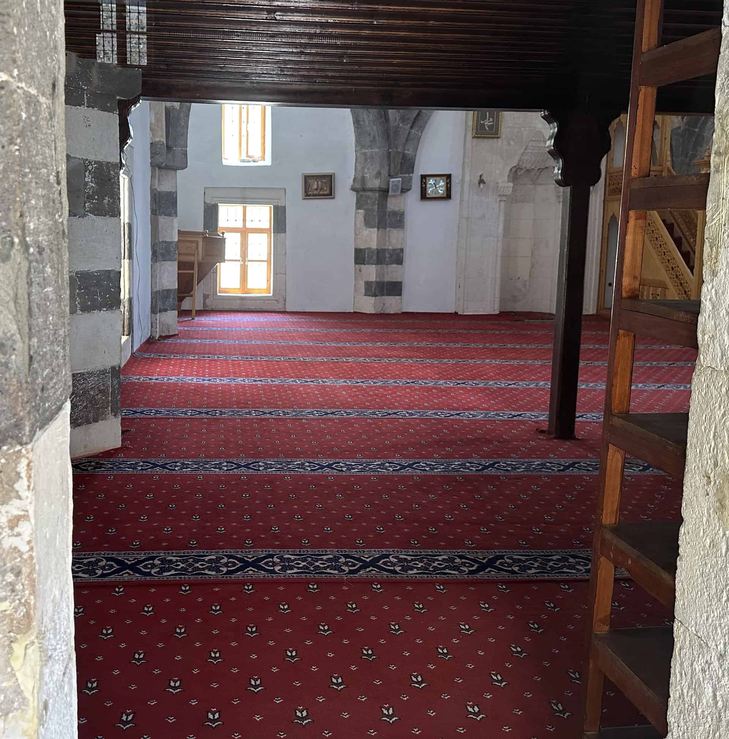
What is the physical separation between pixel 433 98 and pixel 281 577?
358 centimetres

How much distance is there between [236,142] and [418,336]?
549 centimetres

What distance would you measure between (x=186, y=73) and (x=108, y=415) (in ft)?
7.15

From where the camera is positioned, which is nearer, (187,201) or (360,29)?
(360,29)

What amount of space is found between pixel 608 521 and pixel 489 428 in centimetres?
372

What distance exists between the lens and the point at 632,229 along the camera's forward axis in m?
1.94

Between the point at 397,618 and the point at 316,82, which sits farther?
the point at 316,82

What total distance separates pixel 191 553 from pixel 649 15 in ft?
8.19

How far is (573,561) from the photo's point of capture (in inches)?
133

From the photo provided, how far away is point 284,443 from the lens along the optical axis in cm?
518

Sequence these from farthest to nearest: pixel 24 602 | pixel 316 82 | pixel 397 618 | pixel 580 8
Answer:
1. pixel 316 82
2. pixel 580 8
3. pixel 397 618
4. pixel 24 602

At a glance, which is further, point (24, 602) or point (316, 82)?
point (316, 82)

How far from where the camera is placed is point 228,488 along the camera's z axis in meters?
4.24

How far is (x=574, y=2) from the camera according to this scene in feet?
12.4

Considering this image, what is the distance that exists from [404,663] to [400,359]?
6475 mm

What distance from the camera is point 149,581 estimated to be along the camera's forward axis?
3.05 metres

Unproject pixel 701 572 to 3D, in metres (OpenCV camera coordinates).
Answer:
(0.61, 0.37, 1.52)

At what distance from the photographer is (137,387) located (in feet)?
22.9

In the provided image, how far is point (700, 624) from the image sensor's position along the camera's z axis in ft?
4.98

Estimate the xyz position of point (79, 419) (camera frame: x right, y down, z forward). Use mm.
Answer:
(-1617, 285, 4742)

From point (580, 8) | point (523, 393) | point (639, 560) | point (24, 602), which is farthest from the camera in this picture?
point (523, 393)

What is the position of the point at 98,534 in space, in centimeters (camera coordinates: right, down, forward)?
(-113, 70, 354)

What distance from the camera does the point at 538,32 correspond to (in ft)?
13.8
